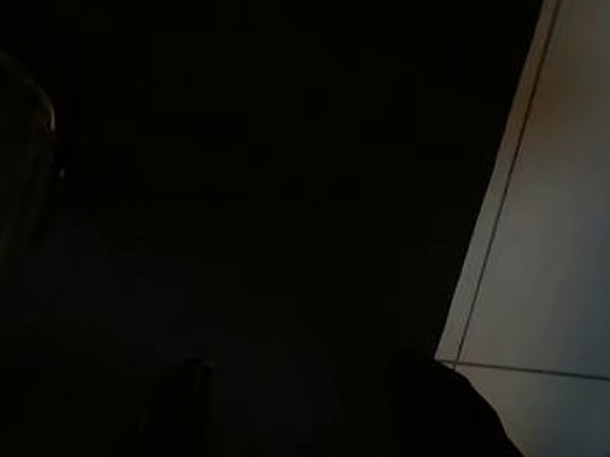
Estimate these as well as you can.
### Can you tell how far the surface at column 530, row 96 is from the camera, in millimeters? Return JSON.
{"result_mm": 646}

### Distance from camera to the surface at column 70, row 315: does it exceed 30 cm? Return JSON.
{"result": true}

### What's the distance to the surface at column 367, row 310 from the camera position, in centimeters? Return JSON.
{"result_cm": 63.0}

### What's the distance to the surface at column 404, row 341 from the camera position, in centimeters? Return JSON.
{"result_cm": 64.9}

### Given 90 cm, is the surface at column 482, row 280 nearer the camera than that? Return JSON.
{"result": true}

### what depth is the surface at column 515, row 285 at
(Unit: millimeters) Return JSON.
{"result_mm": 689}

